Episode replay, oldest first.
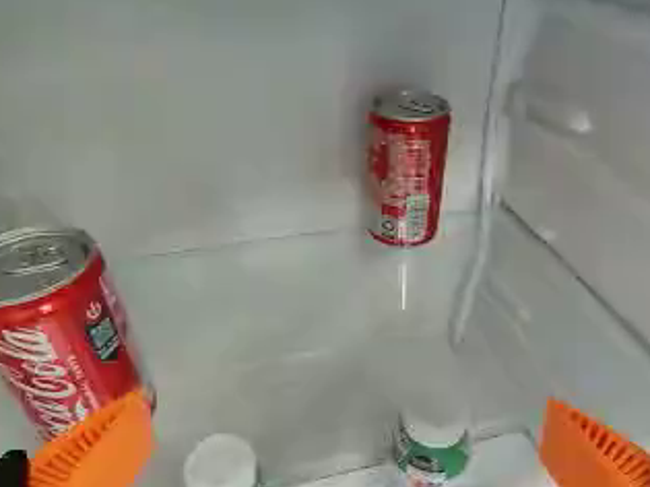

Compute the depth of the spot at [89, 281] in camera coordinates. Approx. 0.204 metres.
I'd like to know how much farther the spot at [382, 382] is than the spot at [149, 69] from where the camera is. Approx. 0.133 metres.
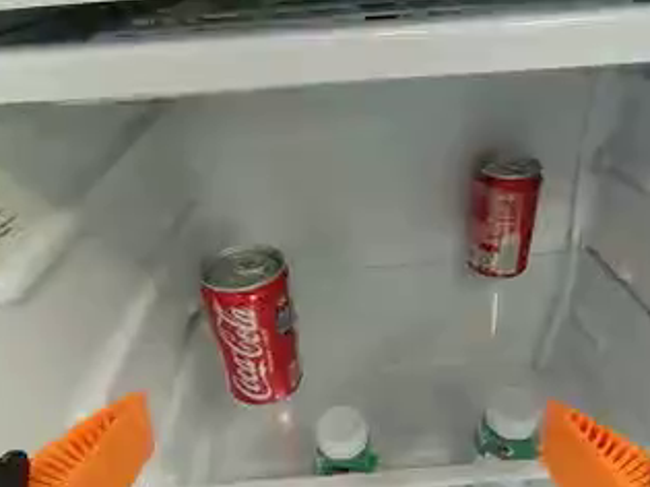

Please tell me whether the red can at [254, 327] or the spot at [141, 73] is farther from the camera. The red can at [254, 327].
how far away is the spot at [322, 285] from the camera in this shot Approx. 0.526 metres.
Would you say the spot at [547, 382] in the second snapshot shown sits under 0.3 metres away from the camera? No.
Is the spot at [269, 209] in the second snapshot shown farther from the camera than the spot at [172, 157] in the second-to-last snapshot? Yes.
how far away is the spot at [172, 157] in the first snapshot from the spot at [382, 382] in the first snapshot Approx. 0.278 metres.
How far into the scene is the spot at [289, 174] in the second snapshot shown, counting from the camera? Approx. 0.473 metres.
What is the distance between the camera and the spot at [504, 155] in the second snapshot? Approx. 0.464 metres.
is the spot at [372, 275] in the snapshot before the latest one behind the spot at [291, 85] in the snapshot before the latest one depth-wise Yes.
